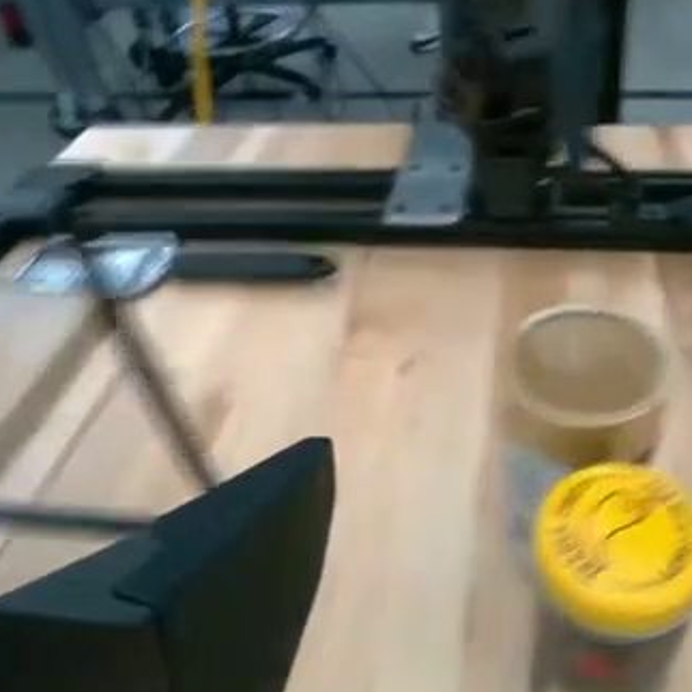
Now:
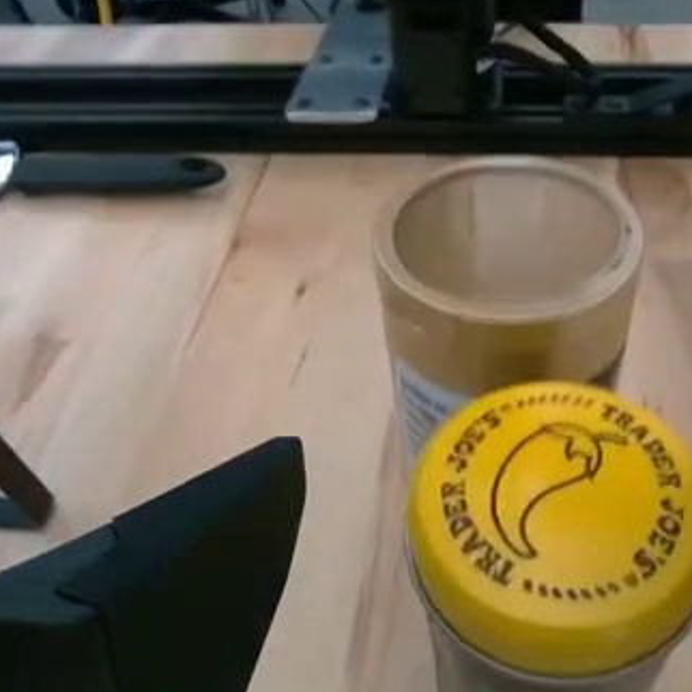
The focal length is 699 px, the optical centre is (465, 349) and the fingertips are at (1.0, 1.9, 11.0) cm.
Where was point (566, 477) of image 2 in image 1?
[626, 523]
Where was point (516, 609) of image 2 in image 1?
[598, 598]
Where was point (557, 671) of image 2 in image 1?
[620, 634]
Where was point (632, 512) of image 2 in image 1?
[665, 543]
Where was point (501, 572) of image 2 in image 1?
[589, 577]
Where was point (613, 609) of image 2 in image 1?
[655, 596]
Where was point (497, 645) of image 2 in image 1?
[587, 619]
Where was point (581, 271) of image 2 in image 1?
[633, 393]
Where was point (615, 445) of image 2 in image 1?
[655, 503]
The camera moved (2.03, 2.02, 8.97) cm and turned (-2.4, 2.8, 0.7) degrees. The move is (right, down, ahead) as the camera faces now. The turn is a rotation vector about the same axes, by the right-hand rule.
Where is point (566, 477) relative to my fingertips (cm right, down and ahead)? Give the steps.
In image 1: (626, 523)
Lens distortion: small
With the camera's turn undone = (626, 523) rotated by (2.4, -2.8, -0.7) degrees = (591, 489)
Disparity in x = 591 - 566 = 25 px
Pixels from centre = 591 - 465 = 126 px
Depth = (focal length * move right - pixels from centre * move ahead) / disparity = (699 * 2.03 - 126 * 8.97) / 25 = (1418.97 - 1130.22) / 25 = 288.75 / 25 = 11.6 cm
Right of the camera = (x - centre x) * depth / focal length = (566 - 465) * 11.6 / 699 = 1.7 cm
Down from the camera = (y - centre y) * depth / focal length = (477 - 349) * 11.6 / 699 = 2.1 cm
From the fingertips = (right, down, depth) - fingertips = (1.7, 2.1, 11.6) - (1.0, 1.9, 11.0) = (0.7, 0.2, 0.6) cm
Would the fingertips close on that exact spot? maybe
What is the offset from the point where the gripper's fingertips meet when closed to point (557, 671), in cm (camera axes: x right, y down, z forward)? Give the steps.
In image 1: (620, 634)
Lens distortion: small
With the camera's turn undone = (620, 634) rotated by (2.4, -2.8, -0.7) degrees = (586, 596)
Disparity in y = 596 - 671 = -75 px
Pixels from centre = 596 - 349 = 247 px
Depth = (focal length * move down - pixels from centre * move ahead) / disparity = (699 * 2.02 - 247 * 8.97) / (-75) = (1411.98 - 2215.59) / (-75) = -803.61 / (-75) = 10.7 cm
Right of the camera = (x - centre x) * depth / focal length = (557 - 465) * 10.7 / 699 = 1.4 cm
Down from the camera = (y - centre y) * depth / focal length = (671 - 349) * 10.7 / 699 = 4.9 cm
From the fingertips = (right, down, depth) - fingertips = (1.4, 4.9, 10.7) - (1.0, 1.9, 11.0) = (0.4, 3.0, -0.3) cm
Would the fingertips close on that exact spot? no
